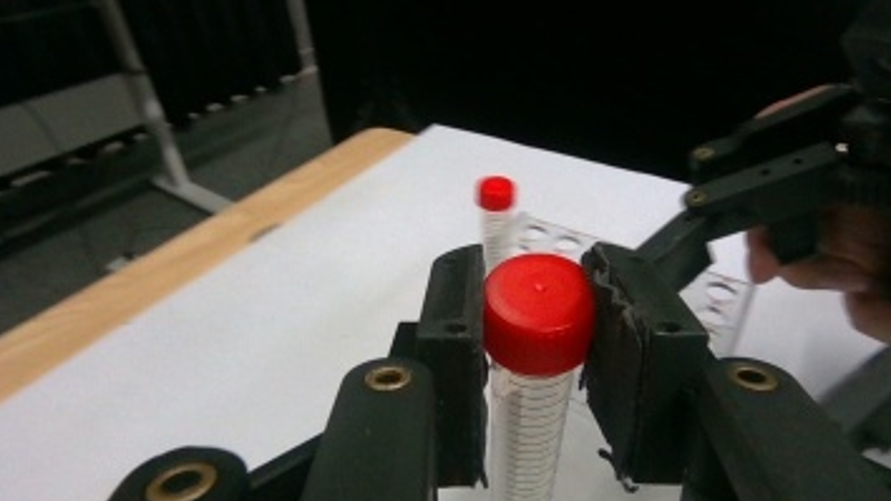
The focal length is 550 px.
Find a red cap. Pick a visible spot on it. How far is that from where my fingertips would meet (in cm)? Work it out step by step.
Where the fingertips would meet: pixel (532, 311), depth ≈ 11.4 cm
Red cap: pixel (539, 295), depth ≈ 8.9 cm
Ahead = object depth - fingertip depth = 8.9 - 11.4 = -2.5 cm
Right of the fingertips ≈ -0.1 cm
Down from the fingertips ≈ -0.4 cm
Total distance = √(ahead² + right² + down²) = √((-2.5)² + (-0.1)² + (-0.4)²) = 2.5 cm
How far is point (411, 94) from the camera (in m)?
1.482
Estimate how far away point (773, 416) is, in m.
0.062
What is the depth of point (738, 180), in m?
0.187
